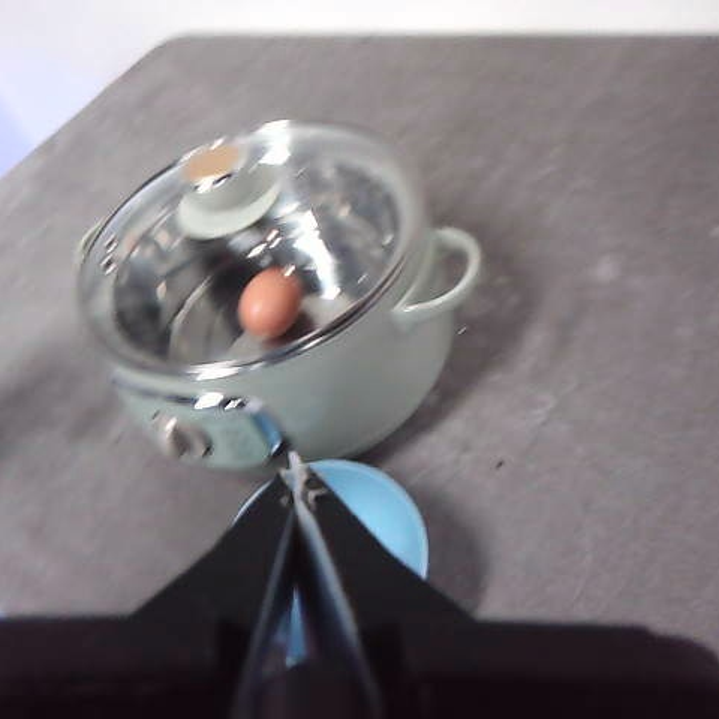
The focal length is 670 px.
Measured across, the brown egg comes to 4 cm.
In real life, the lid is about 23 cm long.
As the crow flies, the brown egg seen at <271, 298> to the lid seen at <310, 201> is 9 cm.
